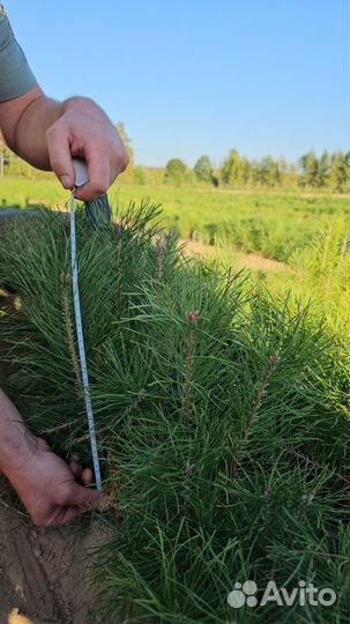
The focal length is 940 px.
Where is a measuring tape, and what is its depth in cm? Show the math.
Position in the image: (77, 320)
Edges: (73, 161), (98, 489)
Size in pixels = √((98 - 73)² + (489 - 161)²) = 329 px
Actual size ≈ 35.0 cm
Depth = focal length · actual size / size in pixels = 940 · 35.0 / 329 = 100.0 cm
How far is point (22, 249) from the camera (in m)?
1.07
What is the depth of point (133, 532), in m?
0.80
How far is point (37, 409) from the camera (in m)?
0.97
